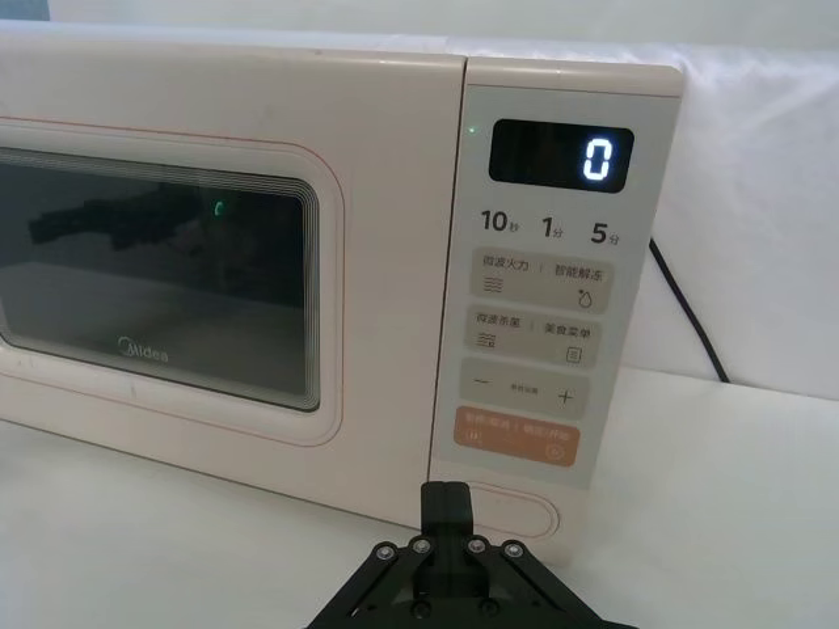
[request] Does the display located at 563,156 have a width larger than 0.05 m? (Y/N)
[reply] N.
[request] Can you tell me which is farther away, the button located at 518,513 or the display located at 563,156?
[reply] button
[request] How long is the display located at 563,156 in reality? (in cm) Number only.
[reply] 5.3
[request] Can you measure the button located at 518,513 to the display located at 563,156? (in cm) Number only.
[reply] 17.5
